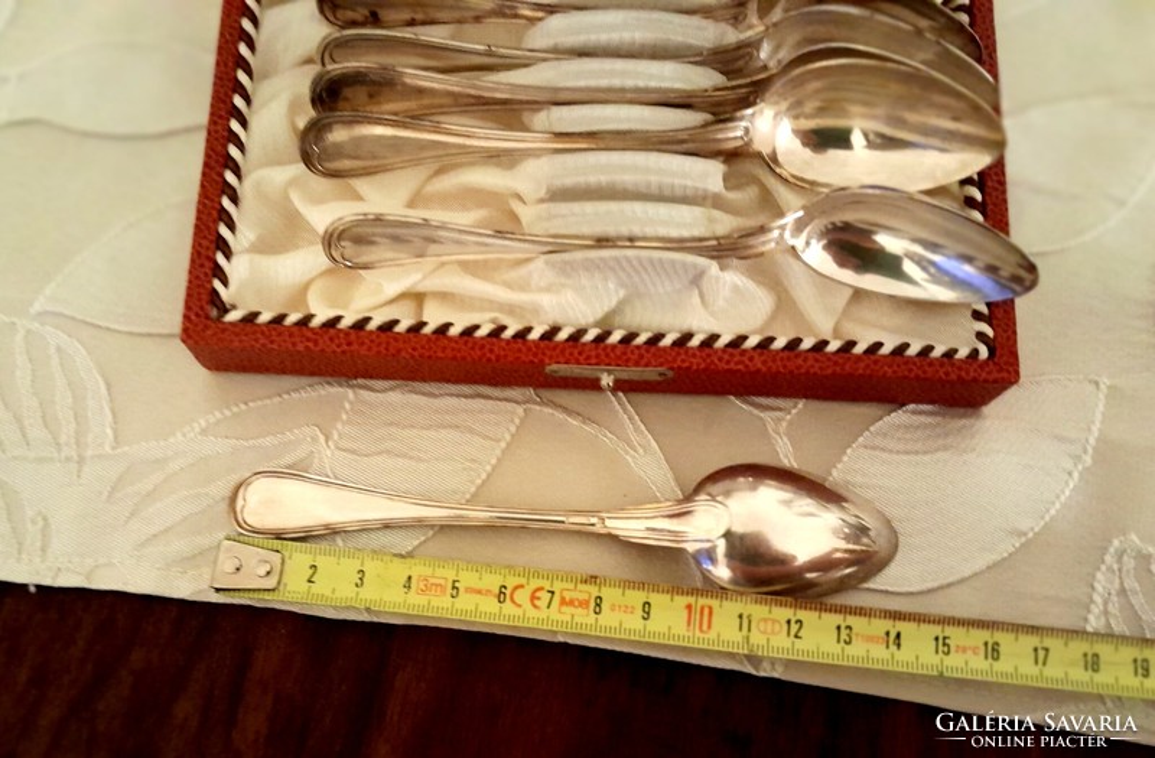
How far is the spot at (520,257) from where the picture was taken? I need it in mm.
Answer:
277
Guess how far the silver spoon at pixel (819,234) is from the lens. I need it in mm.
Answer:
272
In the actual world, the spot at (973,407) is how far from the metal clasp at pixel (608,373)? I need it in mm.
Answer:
78
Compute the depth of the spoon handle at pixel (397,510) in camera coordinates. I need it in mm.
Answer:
271
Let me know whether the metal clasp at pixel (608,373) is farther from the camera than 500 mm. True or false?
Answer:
False
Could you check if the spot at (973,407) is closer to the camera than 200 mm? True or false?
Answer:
False
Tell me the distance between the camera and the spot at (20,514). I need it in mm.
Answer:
273
